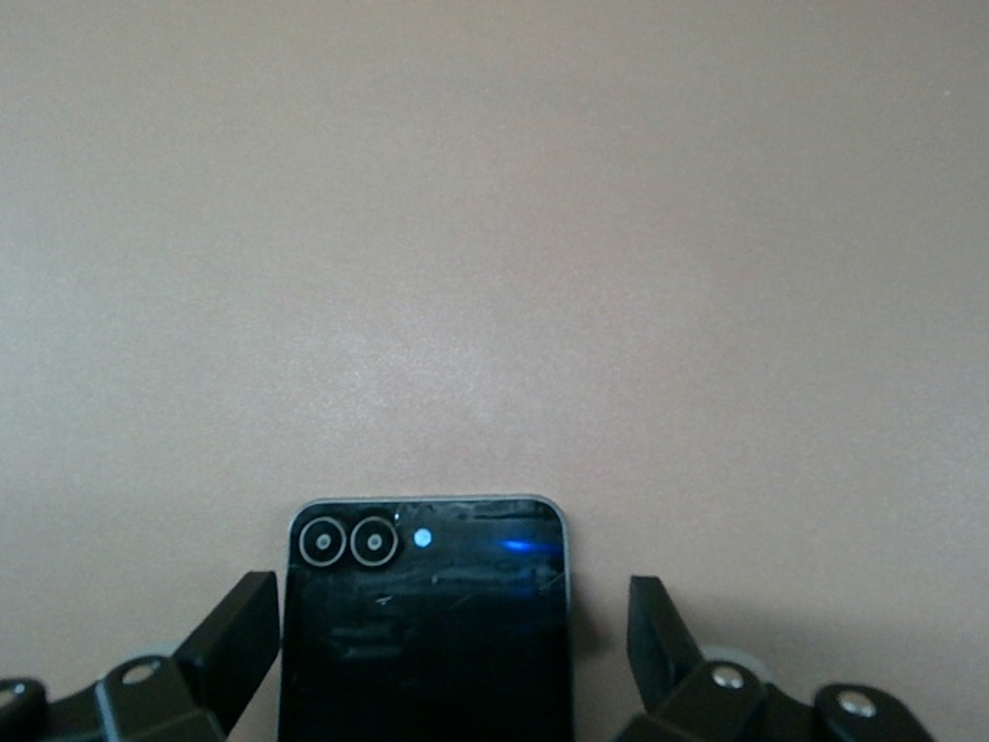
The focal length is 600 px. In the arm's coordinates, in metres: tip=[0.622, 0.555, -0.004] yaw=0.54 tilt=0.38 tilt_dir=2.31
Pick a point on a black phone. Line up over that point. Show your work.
Black phone: at (427, 606)
Where the gripper would land: (458, 591)
Error right in the picture ≈ -0.005 m
Error up in the picture ≈ -0.003 m
Picture right, in the arm's axes = (cos(yaw), sin(yaw)) = (cos(0.54), sin(0.54)) = (0.858, 0.514)
Picture up, in the arm's axes = (-sin(yaw), cos(yaw)) = (-0.514, 0.858)
Move = error right · picture right + error up · picture up = -0.005 · (0.858, 0.514) + (-0.003) · (-0.514, 0.858) = (-0.003, -0.005) m
New position = tip + move = (0.622, 0.555) + (-0.003, -0.005) = (0.619, 0.550) m
Distance to move = √((-0.003)² + (-0.005)²) = 0.006 m
Already lined up (within 0.02 m)? 0.006 < 0.02, so yes
